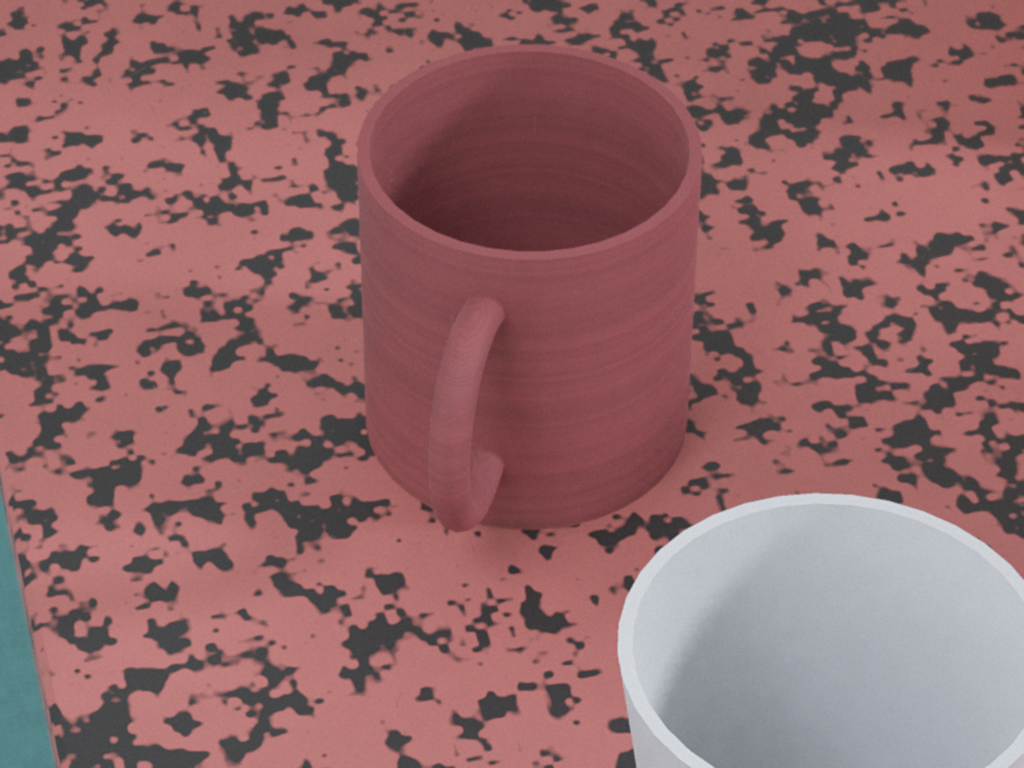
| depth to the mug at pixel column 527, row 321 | 778 millimeters |
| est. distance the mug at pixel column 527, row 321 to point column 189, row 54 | 232 millimeters |
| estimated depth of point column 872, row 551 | 701 millimeters |
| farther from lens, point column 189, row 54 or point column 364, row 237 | Point column 189, row 54 |
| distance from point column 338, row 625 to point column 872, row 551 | 157 millimeters |
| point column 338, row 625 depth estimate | 801 millimeters |
